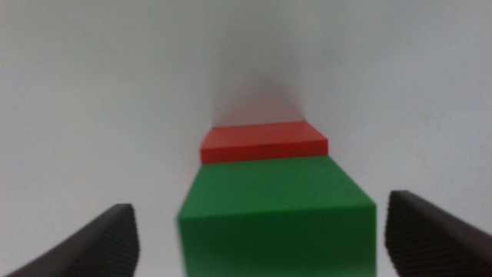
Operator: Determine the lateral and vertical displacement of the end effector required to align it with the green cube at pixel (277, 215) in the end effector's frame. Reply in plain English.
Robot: Lining the jaws up with the green cube at pixel (277, 215) requires a translation of 0.1 inches right and 0.7 inches up.
